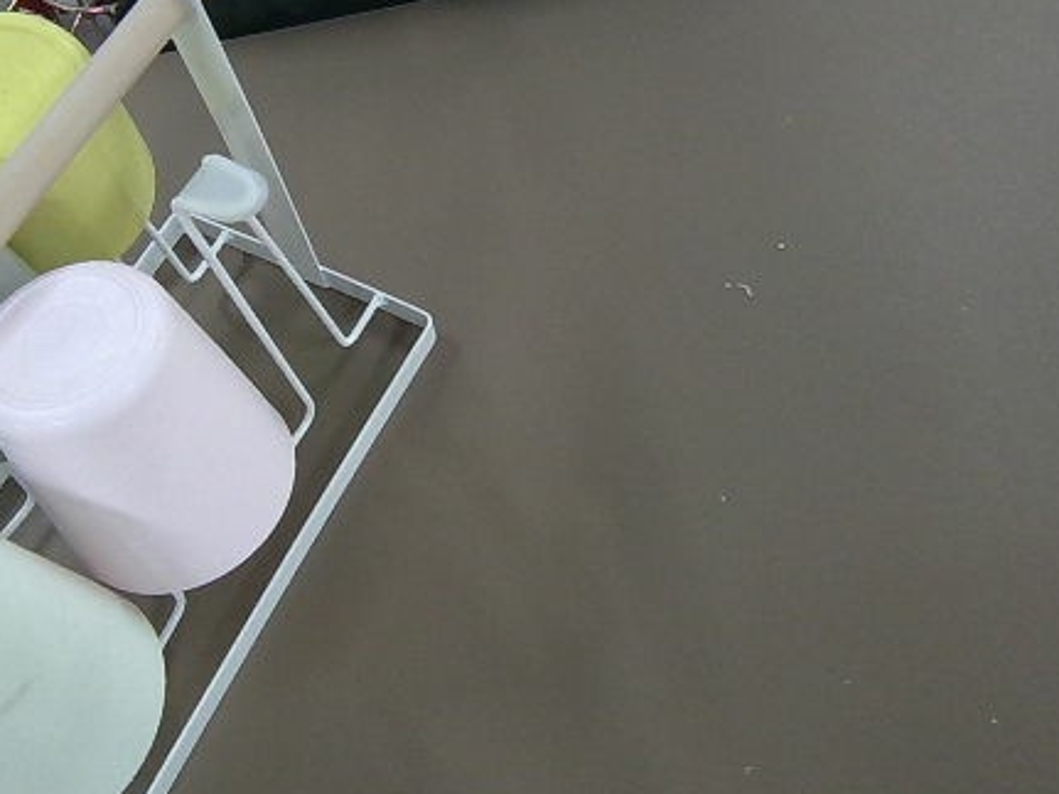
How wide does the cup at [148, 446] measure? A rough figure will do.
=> 6 centimetres.
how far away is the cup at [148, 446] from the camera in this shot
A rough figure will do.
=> 30 centimetres.
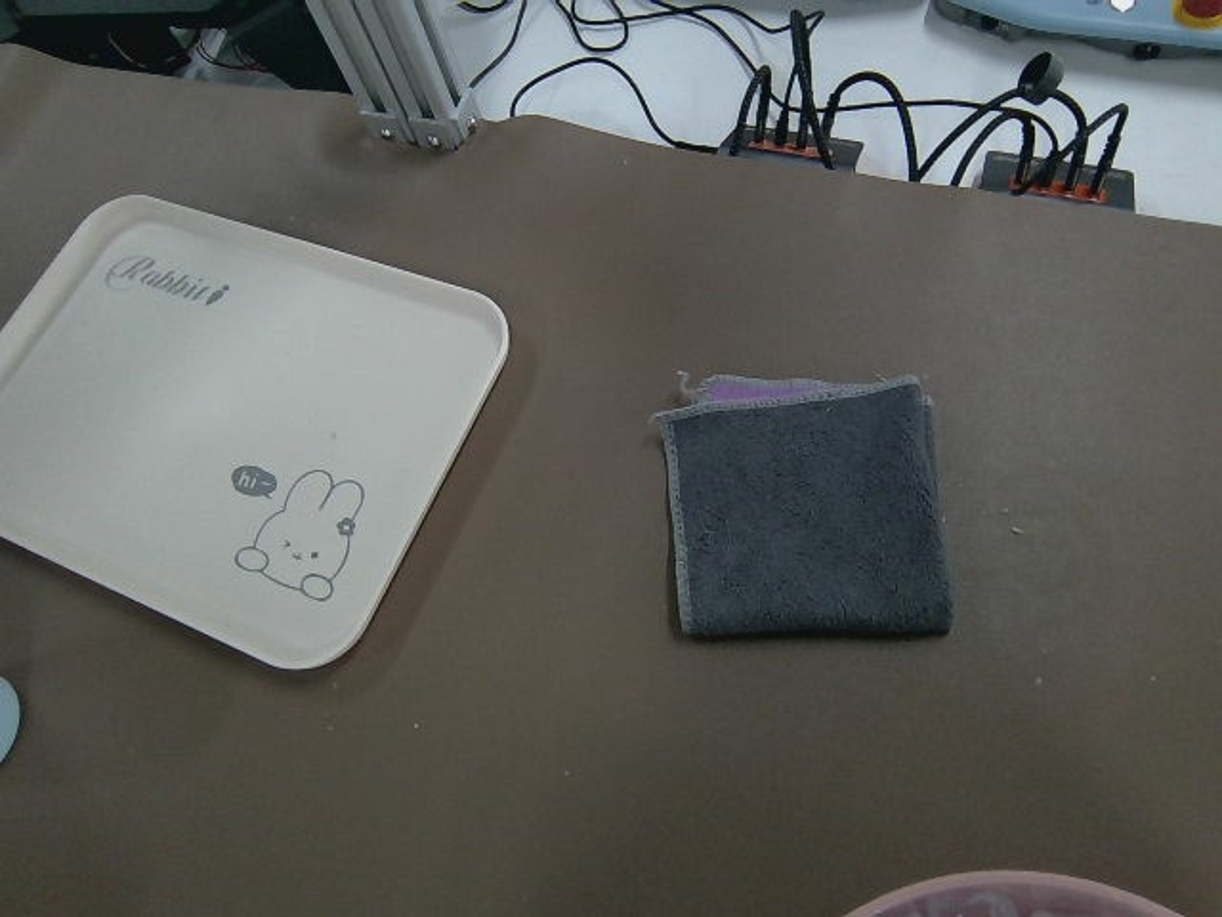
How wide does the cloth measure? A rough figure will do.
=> 12 centimetres.
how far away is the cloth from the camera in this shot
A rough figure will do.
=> 42 centimetres.
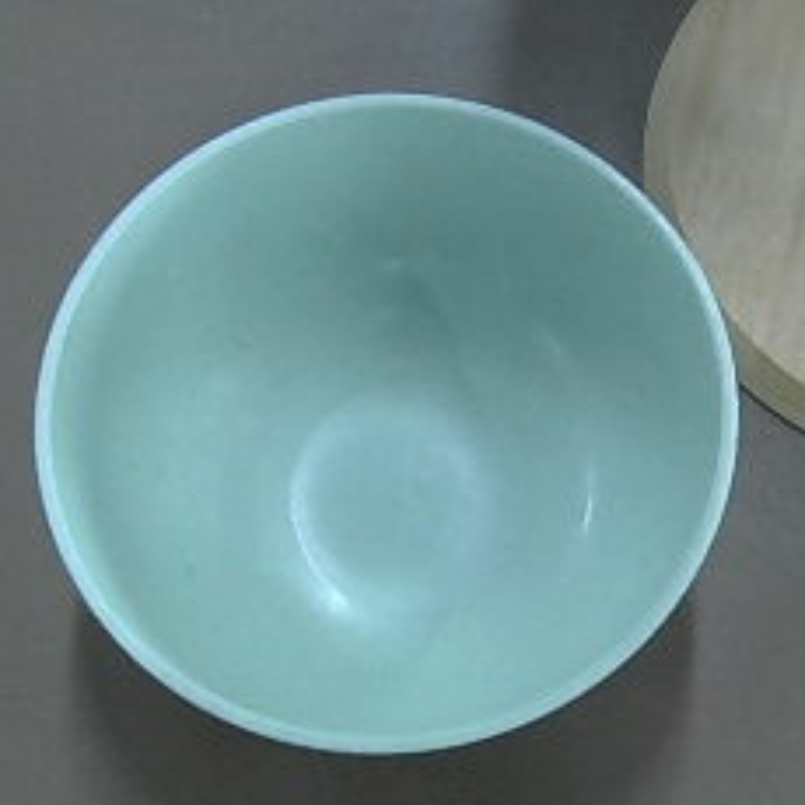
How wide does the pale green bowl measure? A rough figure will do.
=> 13 centimetres.
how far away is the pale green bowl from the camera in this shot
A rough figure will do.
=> 36 centimetres.
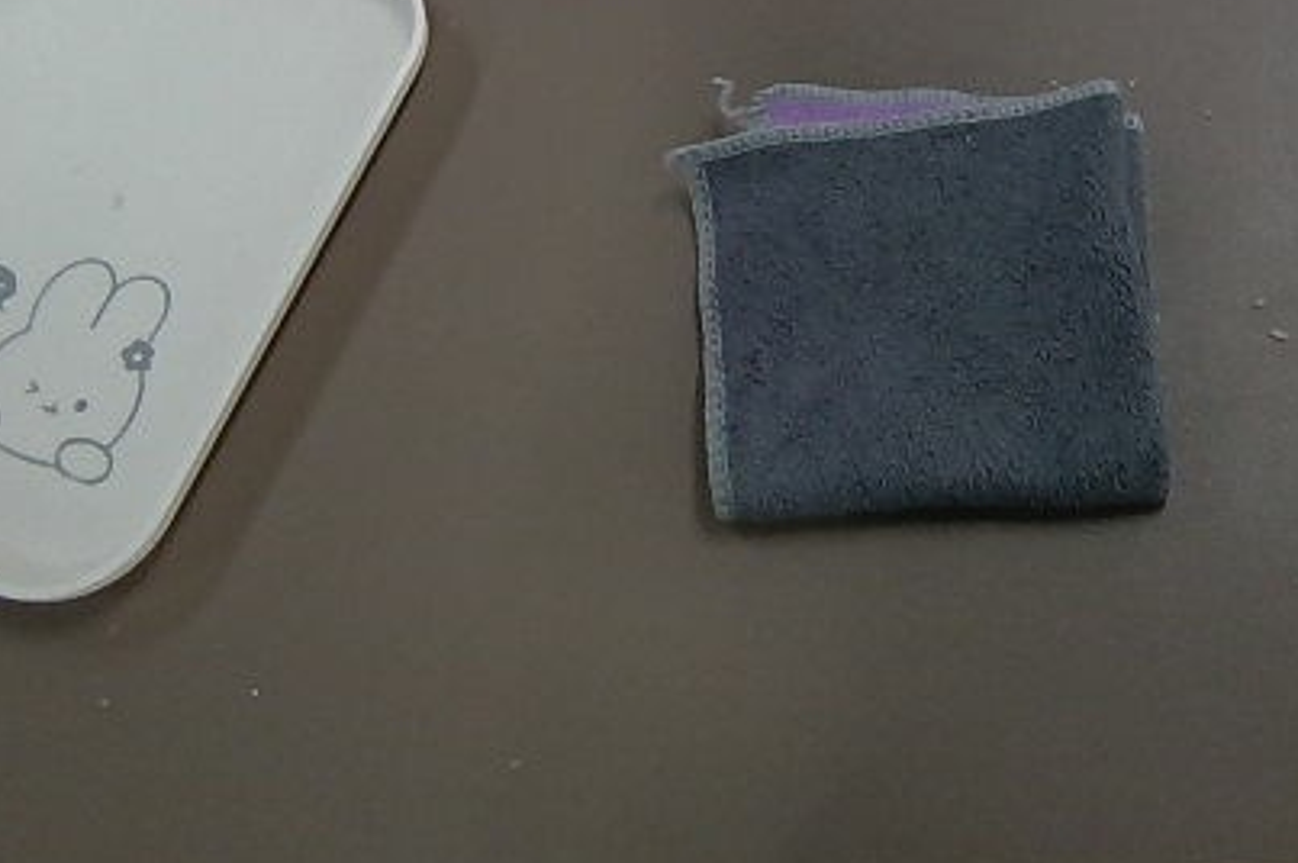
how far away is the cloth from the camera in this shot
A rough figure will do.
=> 42 centimetres.
